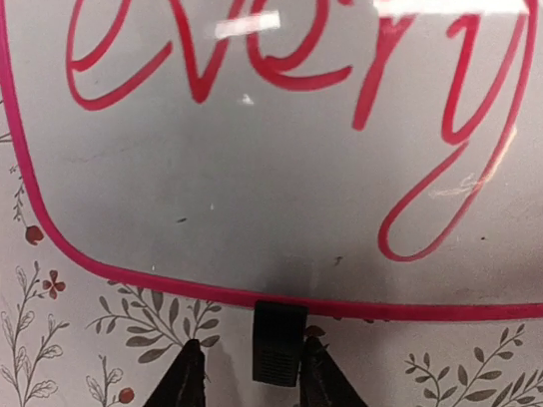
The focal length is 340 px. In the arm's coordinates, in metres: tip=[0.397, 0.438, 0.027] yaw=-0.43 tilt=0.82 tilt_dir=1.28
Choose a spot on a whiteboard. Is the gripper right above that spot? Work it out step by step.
Whiteboard: at (312, 124)
Going straight down, the gripper lands at: (251, 352)
Offset right in the picture ≈ 0.020 m
Offset up in the picture ≈ 0.049 m
Picture right, in the arm's axes = (cos(yaw), sin(yaw)) = (cos(-0.43), sin(-0.43)) = (0.909, -0.417)
Picture up, in the arm's axes = (-sin(yaw), cos(yaw)) = (0.417, 0.909)
Move = offset right * picture right + offset up * picture up = 0.020 * (0.909, -0.417) + 0.049 * (0.417, 0.909) = (0.039, 0.036) m
Goal = tip + move = (0.397, 0.438) + (0.039, 0.036) = (0.436, 0.474) m
Length of the move = sqrt(0.039^2 + 0.036^2) = 0.053 m
Lined up (within 0.02 m)? 0.053 >= 0.02, so no
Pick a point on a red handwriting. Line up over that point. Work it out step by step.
Red handwriting: at (272, 69)
Going straight down, the gripper lands at: (251, 352)
Offset right in the picture ≈ 0.013 m
Offset up in the picture ≈ 0.058 m
Picture right, in the arm's axes = (cos(yaw), sin(yaw)) = (cos(-0.43), sin(-0.43)) = (0.909, -0.417)
Picture up, in the arm's axes = (-sin(yaw), cos(yaw)) = (0.417, 0.909)
Move = offset right * picture right + offset up * picture up = 0.013 * (0.909, -0.417) + 0.058 * (0.417, 0.909) = (0.036, 0.047) m
Goal = tip + move = (0.397, 0.438) + (0.036, 0.047) = (0.433, 0.485) m
Length of the move = sqrt(0.036^2 + 0.047^2) = 0.059 m
Already lined up (within 0.02 m)? 0.059 >= 0.02, so no
